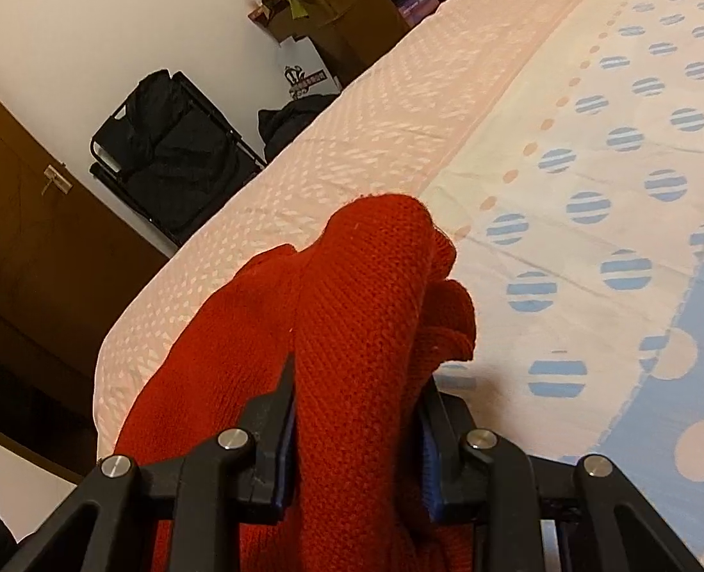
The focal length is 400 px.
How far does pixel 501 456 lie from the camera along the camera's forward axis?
2.87 inches

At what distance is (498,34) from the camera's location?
0.399 metres

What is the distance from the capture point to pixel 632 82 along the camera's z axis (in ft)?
0.768

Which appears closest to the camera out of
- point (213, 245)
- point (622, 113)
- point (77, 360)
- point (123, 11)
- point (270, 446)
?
point (270, 446)

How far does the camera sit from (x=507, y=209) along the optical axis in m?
0.253

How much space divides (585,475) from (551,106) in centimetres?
31.3

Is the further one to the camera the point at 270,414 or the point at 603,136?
the point at 603,136

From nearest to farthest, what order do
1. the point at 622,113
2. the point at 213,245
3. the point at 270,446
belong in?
the point at 270,446 → the point at 622,113 → the point at 213,245

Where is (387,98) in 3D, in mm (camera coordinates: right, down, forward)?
(44, -231, 450)

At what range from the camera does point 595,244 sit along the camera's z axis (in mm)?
196

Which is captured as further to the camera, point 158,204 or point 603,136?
point 158,204

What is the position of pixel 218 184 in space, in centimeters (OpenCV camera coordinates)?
(-59.5, -44.8, 164.5)

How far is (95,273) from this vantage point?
1.534 m

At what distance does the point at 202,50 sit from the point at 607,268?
77.63 inches

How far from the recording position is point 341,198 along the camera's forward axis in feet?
1.240

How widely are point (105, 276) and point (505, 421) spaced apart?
184.8cm

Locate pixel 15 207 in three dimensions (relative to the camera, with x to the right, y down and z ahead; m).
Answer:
(-1.456, -0.308, 1.210)

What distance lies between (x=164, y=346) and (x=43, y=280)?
1544 mm

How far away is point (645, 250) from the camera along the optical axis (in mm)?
173

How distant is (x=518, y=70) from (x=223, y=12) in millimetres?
1827

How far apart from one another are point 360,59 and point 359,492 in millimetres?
1683

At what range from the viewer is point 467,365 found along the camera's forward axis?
20.5cm

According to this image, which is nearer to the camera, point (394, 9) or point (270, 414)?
point (270, 414)
